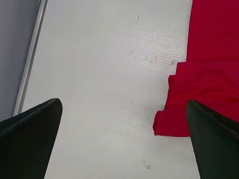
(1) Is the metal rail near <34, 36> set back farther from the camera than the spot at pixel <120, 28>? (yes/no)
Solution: yes
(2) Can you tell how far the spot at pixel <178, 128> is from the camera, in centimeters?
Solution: roughly 34.4cm
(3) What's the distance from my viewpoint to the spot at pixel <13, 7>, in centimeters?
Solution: roughly 44.1cm
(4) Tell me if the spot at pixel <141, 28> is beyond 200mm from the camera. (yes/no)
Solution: yes
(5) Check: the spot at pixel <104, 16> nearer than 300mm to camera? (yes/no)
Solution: no
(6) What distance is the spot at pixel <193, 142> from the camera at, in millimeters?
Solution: roughly 133mm
